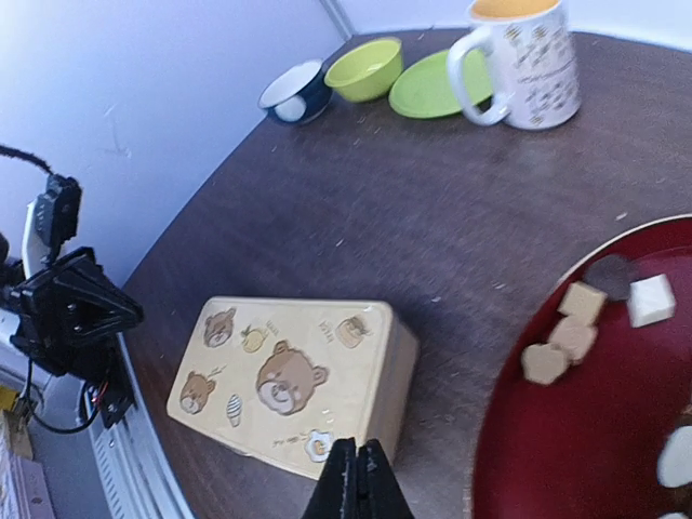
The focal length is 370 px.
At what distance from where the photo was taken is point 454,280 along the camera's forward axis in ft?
0.89

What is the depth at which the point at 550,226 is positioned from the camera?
0.830 ft

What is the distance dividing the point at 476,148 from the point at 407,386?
0.23 m

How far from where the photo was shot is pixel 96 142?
494 millimetres

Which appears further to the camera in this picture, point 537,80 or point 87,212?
point 87,212

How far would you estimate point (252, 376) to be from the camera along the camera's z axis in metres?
0.25

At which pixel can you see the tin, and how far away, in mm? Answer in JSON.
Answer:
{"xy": [292, 373], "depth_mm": 234}

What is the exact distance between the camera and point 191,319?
40.3 centimetres

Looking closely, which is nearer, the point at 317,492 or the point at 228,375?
the point at 317,492

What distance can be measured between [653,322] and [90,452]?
2.046 feet

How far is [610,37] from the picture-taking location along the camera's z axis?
1.085 feet

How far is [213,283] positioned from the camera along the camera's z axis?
41.9 cm

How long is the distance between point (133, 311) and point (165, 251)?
12.32 inches

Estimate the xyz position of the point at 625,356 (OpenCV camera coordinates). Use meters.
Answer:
(0.168, 0.061, 0.176)

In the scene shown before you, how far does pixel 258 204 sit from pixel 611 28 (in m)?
0.54

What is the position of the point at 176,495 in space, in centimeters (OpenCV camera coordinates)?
(-16.8, 22.9, 27.3)

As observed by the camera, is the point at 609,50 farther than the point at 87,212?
No

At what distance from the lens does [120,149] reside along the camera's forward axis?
0.53 meters
